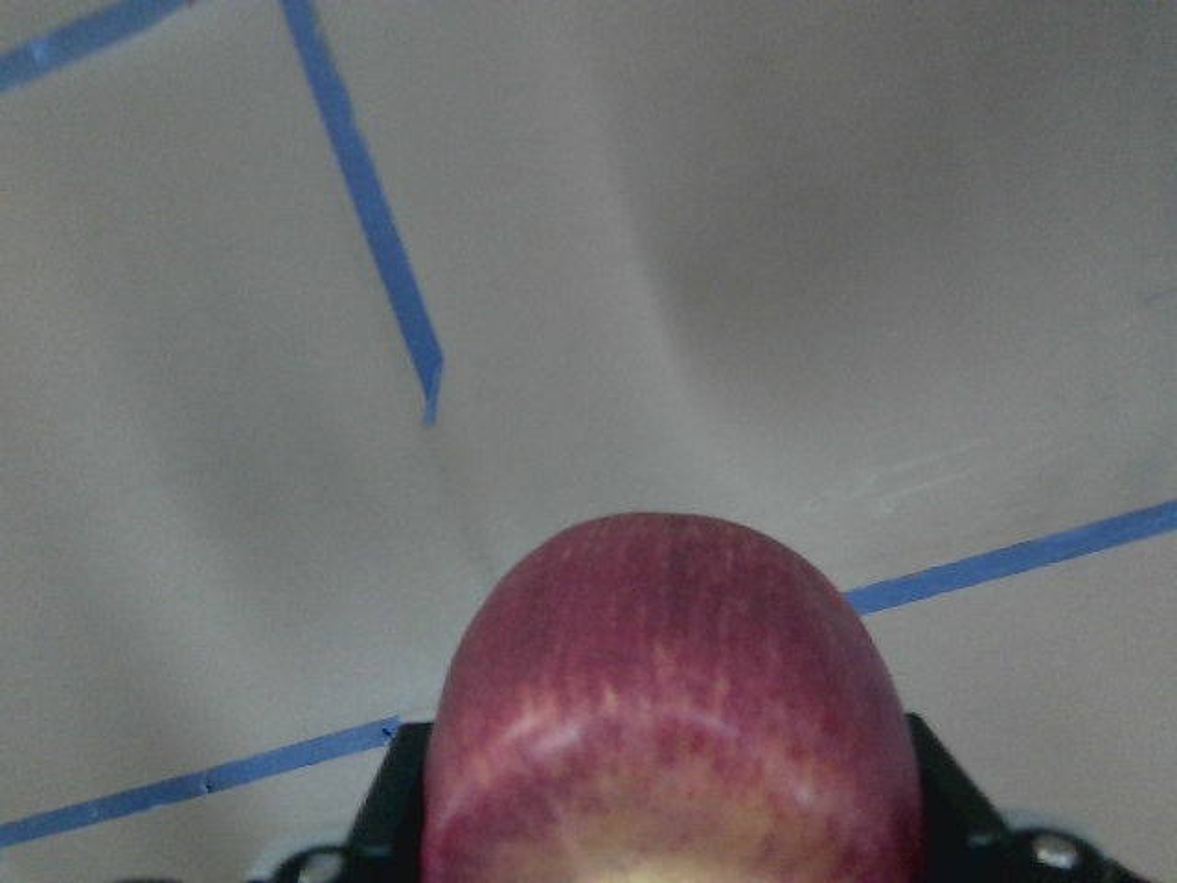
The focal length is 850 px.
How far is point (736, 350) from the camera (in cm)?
25.7
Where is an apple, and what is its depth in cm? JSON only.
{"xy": [672, 709], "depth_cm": 11.1}
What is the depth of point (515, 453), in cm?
27.0
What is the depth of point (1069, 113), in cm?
23.3
